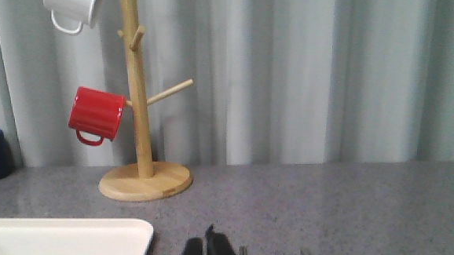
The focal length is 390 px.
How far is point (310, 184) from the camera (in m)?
0.611
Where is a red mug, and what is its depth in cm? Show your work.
Pixel: (95, 115)
Opposite edges: (71, 111), (119, 123)
Span in the image = sqrt((119 - 71)^2 + (123 - 111)^2) = 49 px
Actual span: about 6.8 cm
Distance from the camera = focal length * actual span / span in the image = 390 * 6.8 / 49 = 54.1 cm
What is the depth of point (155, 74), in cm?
67.4
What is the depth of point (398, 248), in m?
0.436
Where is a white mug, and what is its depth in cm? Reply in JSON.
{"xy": [73, 4], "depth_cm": 50.5}
